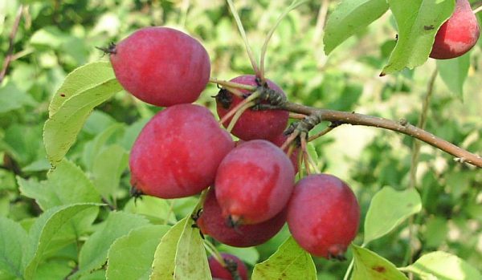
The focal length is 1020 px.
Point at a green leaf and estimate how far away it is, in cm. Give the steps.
Position in the image: (76, 106)
Endpoints: (46, 155), (105, 62)
Size in pixels = sqrt((105 - 46)^2 + (155 - 62)^2) = 110 px
Real size ≈ 4.2 cm
Depth = focal length * real size / size in pixels = 1020 * 4.2 / 110 = 38.9 cm
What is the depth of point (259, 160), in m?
0.334
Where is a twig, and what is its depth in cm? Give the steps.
Position in the image: (416, 165)
Endpoints: (410, 277), (435, 69)
Size in pixels = sqrt((435 - 410)^2 + (277 - 69)^2) = 209 px
Real size ≈ 11.8 cm
Depth = focal length * real size / size in pixels = 1020 * 11.8 / 209 = 57.6 cm
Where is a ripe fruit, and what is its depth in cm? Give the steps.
Position in the image: (178, 152)
Endpoints: (135, 188), (216, 121)
Size in pixels = sqrt((216 - 135)^2 + (188 - 121)^2) = 105 px
Real size ≈ 3.5 cm
Depth = focal length * real size / size in pixels = 1020 * 3.5 / 105 = 34.0 cm
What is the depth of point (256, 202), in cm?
33.1
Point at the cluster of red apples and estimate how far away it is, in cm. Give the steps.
Position in the image: (224, 160)
Endpoints: (111, 46), (340, 256)
Size in pixels = sqrt((340 - 111)^2 + (256 - 46)^2) = 311 px
Real size ≈ 10.4 cm
Depth = focal length * real size / size in pixels = 1020 * 10.4 / 311 = 34.1 cm
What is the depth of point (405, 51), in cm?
37.7
